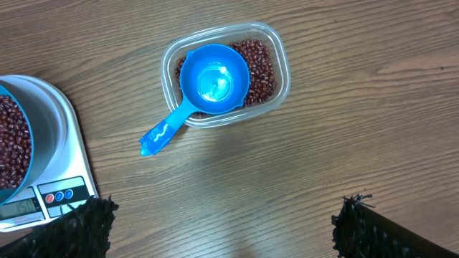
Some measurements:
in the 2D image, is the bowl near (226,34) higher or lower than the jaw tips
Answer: The bowl near (226,34) is higher in the 2D image.
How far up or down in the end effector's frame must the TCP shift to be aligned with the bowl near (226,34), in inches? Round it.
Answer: It's 2in up.
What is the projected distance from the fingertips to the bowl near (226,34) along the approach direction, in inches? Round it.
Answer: Around 10in to go.
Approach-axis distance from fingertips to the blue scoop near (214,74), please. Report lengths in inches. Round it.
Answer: I'd say 10in.
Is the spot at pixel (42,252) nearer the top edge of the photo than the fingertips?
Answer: No.
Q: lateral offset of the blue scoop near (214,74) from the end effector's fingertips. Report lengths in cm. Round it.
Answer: From here, 2cm to the left.
